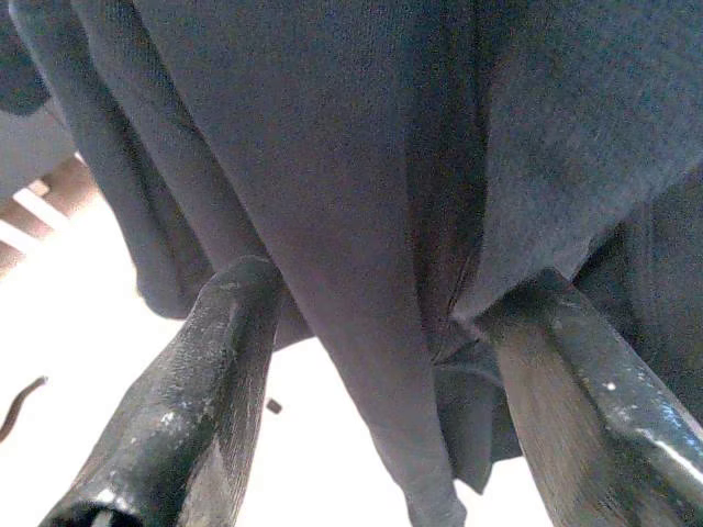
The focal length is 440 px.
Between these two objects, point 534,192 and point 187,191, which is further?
point 187,191

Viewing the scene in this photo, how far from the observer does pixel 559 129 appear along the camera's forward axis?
0.202 ft

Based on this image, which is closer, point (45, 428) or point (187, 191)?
point (187, 191)

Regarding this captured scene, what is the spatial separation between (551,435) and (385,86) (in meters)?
0.066

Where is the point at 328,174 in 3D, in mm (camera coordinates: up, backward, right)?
(19, -92, -5)

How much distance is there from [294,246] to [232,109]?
35 mm

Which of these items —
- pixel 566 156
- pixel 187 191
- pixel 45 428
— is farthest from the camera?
pixel 45 428

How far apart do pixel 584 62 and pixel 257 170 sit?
6.3 cm

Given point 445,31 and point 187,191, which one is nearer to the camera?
point 445,31

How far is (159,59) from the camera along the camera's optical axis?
0.309 feet

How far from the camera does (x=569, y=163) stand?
0.062 metres

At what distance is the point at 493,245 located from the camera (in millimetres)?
72

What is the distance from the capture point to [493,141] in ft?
0.235

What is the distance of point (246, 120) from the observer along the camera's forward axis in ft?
0.283

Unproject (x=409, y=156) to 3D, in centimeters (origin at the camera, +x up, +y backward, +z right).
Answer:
(2.2, -9.0, 1.2)

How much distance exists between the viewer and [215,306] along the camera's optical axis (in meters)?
0.070

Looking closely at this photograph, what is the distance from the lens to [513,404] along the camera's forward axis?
8.6 centimetres

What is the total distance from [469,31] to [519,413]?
0.071m

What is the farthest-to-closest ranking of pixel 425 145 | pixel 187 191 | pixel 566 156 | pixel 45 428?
pixel 45 428, pixel 187 191, pixel 425 145, pixel 566 156

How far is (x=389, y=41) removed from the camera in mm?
75

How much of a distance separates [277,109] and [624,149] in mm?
59

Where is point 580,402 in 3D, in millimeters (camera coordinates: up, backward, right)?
(-19, -61, 32)
